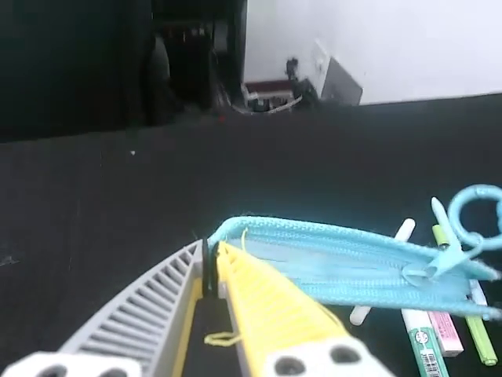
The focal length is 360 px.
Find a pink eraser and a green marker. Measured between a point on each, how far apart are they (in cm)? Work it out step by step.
Pink eraser: at (447, 330), depth ≈ 29.8 cm
Green marker: at (420, 345), depth ≈ 29.1 cm
Difference in the image plane ≈ 2.8 cm
Depth difference = 29.8 − 29.1 = 0.7 cm
Straight-line distance = √(difference in the image plane² + depth difference²) = √(2.8² + 0.7²) = 2.9 cm
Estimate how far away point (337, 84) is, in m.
1.607
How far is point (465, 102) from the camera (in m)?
0.581
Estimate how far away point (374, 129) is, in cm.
52.0
